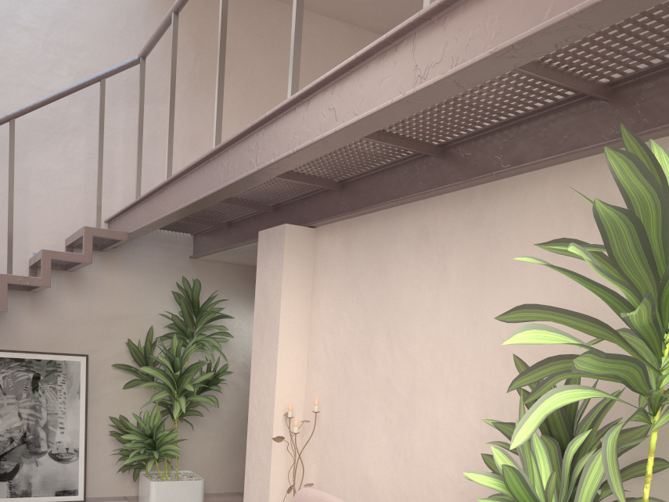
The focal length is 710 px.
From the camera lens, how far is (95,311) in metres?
5.77

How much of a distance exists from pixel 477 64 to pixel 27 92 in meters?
4.78

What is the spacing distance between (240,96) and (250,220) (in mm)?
1838

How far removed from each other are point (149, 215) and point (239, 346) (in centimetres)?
195

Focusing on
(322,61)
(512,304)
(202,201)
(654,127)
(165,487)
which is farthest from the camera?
(322,61)

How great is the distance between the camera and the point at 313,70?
22.6 ft

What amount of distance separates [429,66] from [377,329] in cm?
163

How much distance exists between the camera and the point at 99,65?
6009 mm

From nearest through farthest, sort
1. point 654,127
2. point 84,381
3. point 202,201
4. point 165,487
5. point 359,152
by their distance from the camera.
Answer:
1. point 654,127
2. point 359,152
3. point 202,201
4. point 165,487
5. point 84,381

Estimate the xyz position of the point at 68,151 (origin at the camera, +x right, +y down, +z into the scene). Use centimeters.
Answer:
(-203, -72, 583)

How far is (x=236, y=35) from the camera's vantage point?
657 cm

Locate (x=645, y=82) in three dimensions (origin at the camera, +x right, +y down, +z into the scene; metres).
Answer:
(0.91, -0.48, 2.25)

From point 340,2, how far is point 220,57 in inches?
131

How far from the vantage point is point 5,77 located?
18.6 feet

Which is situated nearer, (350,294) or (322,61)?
(350,294)

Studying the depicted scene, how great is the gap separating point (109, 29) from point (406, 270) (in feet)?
12.7

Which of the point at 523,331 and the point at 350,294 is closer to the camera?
the point at 523,331

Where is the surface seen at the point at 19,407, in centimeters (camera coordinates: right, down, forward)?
(-239, 116, 529)

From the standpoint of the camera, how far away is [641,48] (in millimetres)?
2109

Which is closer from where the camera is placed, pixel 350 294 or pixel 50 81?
pixel 350 294

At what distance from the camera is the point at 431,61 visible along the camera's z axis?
200 cm

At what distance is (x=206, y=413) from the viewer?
6.09 m

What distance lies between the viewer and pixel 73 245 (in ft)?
18.4
